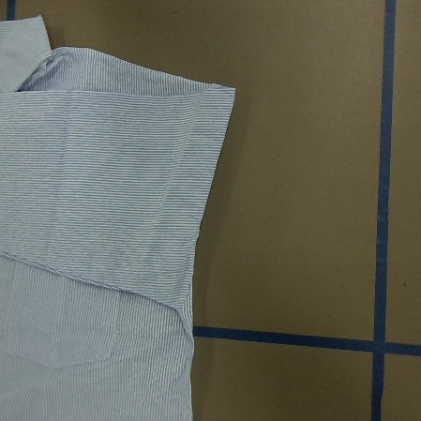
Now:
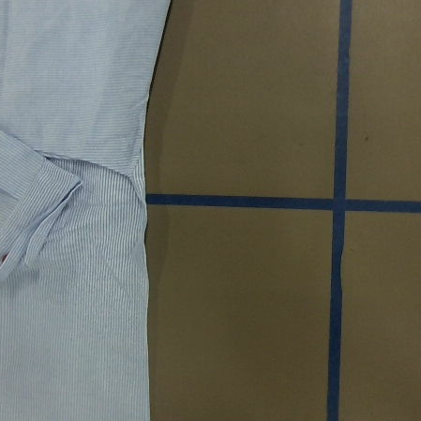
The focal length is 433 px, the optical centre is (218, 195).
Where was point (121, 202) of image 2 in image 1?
[168, 334]
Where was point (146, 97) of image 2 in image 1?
[197, 236]
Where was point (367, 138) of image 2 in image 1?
[405, 284]
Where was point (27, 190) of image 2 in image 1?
[74, 317]
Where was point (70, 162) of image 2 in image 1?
[120, 293]
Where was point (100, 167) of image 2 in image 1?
[149, 299]
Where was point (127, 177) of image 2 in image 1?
[175, 310]
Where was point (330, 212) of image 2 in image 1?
[370, 354]
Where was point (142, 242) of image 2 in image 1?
[188, 374]
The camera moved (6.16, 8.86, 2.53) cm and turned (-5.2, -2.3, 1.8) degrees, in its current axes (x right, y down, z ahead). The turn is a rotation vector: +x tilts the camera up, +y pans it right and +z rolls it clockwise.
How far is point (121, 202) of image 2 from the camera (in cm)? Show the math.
In image 1: (168, 334)
Lens distortion: small
Corrected for the turn = (168, 334) rotated by (5.2, 2.3, -1.8) degrees = (190, 293)
Parallax in y = 293 - 202 = 91 px
Pixels from centre = 293 - 195 = 98 px
Depth = (focal length × move down - pixels from centre × move ahead) / parallax = (433 × 8.86 - 98 × 2.53) / 91 = (3836.38 - 247.94) / 91 = 3588.44 / 91 = 39.4 cm
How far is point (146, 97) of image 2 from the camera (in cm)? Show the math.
In image 1: (197, 236)
Lens distortion: small
Corrected for the turn = (197, 236) rotated by (5.2, 2.3, -1.8) degrees = (215, 197)
Parallax in y = 197 - 97 = 100 px
Pixels from centre = 197 - 195 = 2 px
Depth = (focal length × move down - pixels from centre × move ahead) / parallax = (433 × 8.86 - 2 × 2.53) / 100 = (3836.38 - 5.06) / 100 = 3831.32 / 100 = 38.3 cm
